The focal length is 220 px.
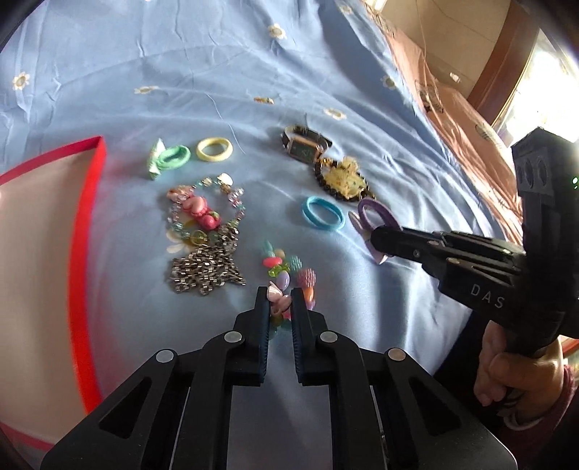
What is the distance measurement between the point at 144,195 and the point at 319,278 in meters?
0.166

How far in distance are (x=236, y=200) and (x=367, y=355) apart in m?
0.158

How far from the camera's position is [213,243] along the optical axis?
16.2 cm

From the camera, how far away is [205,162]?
0.681ft

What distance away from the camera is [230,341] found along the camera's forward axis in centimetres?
7.5

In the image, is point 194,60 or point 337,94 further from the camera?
point 337,94

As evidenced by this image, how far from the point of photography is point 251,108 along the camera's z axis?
10.64 inches

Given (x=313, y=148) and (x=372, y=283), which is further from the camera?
(x=313, y=148)

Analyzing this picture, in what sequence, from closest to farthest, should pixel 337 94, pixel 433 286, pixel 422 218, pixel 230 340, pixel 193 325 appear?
1. pixel 230 340
2. pixel 193 325
3. pixel 433 286
4. pixel 422 218
5. pixel 337 94

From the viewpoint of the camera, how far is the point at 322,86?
43.7cm

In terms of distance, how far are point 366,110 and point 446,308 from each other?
46.8 centimetres

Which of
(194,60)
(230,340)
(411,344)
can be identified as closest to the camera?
(230,340)

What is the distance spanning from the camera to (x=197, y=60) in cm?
31.5

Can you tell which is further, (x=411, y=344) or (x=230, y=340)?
(x=411, y=344)

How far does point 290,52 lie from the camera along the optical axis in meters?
0.390

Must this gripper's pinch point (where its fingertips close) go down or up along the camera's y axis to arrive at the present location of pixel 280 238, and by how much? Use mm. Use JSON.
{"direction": "up", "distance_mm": 35}

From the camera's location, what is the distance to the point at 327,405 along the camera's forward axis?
0.349 ft

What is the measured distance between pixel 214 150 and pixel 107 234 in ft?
0.446

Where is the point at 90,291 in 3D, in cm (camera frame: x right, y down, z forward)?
(-13.6, 3.8, 11.4)

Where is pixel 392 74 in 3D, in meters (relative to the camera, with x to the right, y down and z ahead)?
(0.315, -0.455, 0.436)

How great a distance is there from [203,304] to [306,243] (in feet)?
0.298

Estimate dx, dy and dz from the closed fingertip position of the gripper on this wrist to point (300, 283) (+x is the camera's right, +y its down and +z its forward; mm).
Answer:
(15, -4, 19)

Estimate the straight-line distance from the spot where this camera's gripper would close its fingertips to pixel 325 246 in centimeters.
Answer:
6.7

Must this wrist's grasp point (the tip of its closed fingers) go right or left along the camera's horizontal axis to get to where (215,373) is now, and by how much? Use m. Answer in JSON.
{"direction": "left", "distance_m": 0.020}

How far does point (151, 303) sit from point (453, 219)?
36.8cm

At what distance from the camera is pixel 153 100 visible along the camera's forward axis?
24.8cm

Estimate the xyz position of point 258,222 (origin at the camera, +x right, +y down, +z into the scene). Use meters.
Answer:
(-0.017, -0.013, 0.181)
